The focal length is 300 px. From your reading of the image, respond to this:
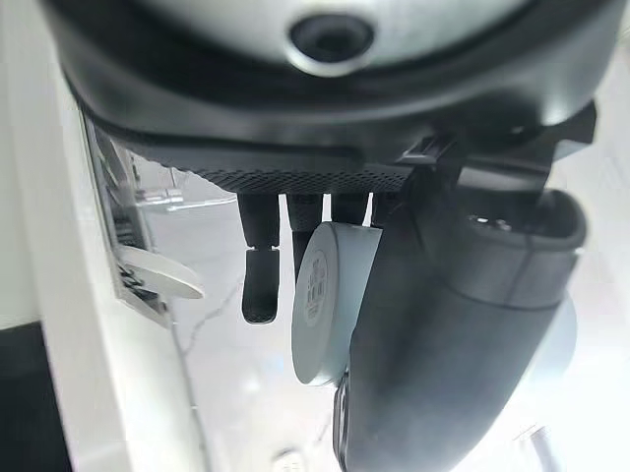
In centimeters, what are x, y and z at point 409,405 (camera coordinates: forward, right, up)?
(7.1, 1.9, -3.7)

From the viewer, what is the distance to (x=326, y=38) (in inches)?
1.77

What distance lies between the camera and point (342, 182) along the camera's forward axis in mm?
107

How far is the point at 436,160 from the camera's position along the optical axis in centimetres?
6.0

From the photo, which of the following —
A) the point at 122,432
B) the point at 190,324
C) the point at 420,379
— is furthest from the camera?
the point at 190,324

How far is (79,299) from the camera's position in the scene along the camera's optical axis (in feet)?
0.84

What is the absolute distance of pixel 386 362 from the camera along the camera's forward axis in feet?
0.24

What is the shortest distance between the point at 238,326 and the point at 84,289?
0.54m

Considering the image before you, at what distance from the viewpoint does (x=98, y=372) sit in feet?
0.81

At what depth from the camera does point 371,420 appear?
0.08m

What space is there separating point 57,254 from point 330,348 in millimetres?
296

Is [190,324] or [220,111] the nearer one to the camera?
[220,111]

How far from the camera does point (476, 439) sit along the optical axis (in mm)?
71

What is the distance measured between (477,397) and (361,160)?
0.06 meters

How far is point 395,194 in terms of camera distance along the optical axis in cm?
12.6

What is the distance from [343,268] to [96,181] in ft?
1.03

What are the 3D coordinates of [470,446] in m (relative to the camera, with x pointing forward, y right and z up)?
(0.072, 0.034, -0.048)

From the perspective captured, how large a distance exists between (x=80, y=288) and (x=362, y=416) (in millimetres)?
286

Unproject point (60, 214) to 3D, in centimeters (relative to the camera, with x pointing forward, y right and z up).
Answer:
(26.8, -24.3, 3.1)

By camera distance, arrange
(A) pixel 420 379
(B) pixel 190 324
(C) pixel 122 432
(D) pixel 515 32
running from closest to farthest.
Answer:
1. (D) pixel 515 32
2. (A) pixel 420 379
3. (C) pixel 122 432
4. (B) pixel 190 324

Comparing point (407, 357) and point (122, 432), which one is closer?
point (407, 357)

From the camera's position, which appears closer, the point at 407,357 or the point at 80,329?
the point at 407,357

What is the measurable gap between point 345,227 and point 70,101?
13.67 inches
